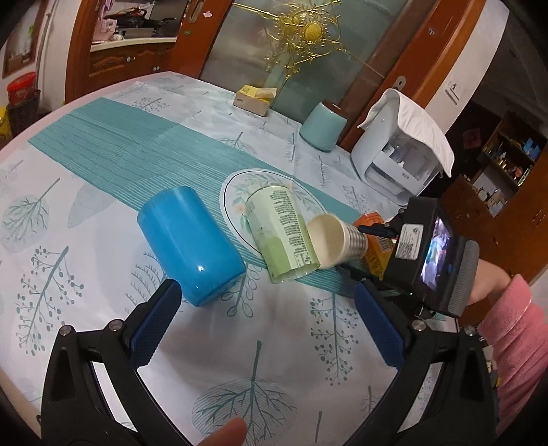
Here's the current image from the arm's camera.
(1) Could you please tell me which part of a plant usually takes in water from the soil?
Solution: The roots
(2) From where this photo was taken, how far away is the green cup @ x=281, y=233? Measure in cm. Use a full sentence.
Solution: The green cup @ x=281, y=233 is at a depth of 27.3 centimetres.
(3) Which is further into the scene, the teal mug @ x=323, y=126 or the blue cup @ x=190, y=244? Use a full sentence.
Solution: Looking at the teal mug @ x=323, y=126 and the blue cup @ x=190, y=244, the one further back is the teal mug.
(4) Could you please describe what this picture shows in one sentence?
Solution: A table covered with a leaf-and-branch patterned cloth holds several colourful cups, while a person in a pink sleeve holds a black gripper device on the right and dark jaws reach in from the bottom.
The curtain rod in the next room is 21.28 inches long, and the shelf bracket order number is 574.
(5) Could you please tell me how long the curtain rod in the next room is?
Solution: The curtain rod in the next room is 21.28 inches long.
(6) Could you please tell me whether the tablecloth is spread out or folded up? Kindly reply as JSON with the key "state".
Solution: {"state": "spread out"}
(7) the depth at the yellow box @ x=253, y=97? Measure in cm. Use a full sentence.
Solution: From the viewpoint of this photo, the yellow box @ x=253, y=97 is 66.4 centimetres away.
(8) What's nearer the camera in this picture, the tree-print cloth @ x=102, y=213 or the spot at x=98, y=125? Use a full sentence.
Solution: Of the tree-print cloth @ x=102, y=213 and the spot at x=98, y=125, nearest the camera position is the tree-print cloth @ x=102, y=213.
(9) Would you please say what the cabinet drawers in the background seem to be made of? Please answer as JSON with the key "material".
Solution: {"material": "wood"}
